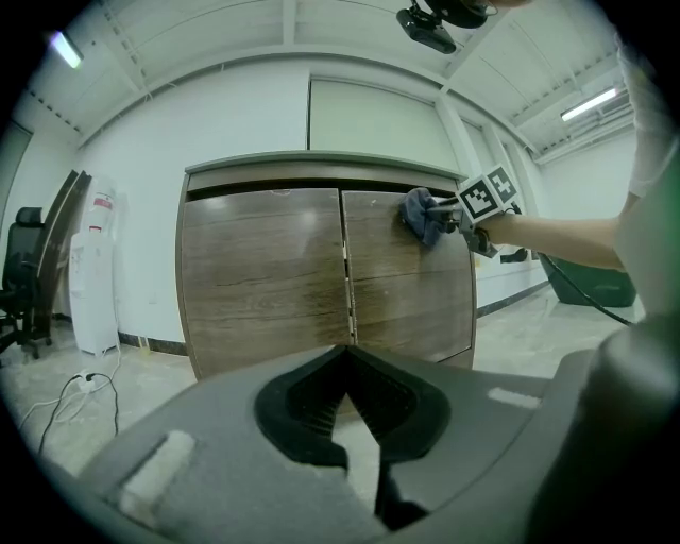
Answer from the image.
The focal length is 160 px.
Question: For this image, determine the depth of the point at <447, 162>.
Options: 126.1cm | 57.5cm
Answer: 126.1cm

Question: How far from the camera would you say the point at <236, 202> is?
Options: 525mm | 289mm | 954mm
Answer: 289mm

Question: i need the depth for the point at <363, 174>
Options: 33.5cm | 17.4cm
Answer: 33.5cm

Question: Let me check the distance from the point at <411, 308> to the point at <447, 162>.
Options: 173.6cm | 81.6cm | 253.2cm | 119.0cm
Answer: 173.6cm

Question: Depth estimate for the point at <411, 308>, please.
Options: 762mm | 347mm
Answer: 347mm

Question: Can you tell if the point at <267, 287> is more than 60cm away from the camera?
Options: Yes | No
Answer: No

